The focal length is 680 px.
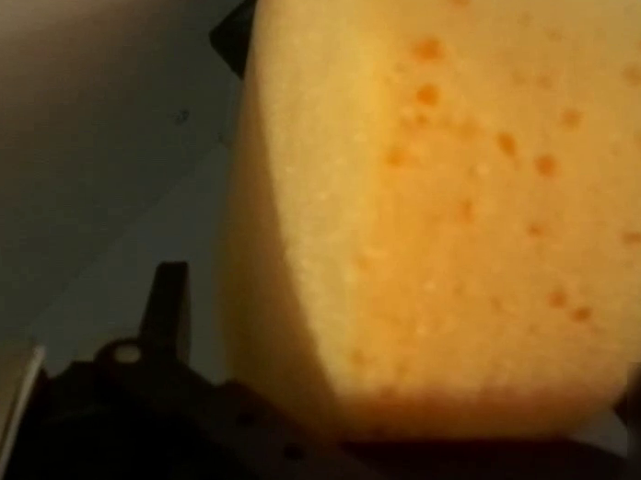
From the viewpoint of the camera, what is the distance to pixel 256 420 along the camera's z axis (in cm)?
9.2

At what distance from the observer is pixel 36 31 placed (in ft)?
0.482

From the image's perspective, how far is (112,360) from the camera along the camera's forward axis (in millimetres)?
108

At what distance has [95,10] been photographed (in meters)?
0.160
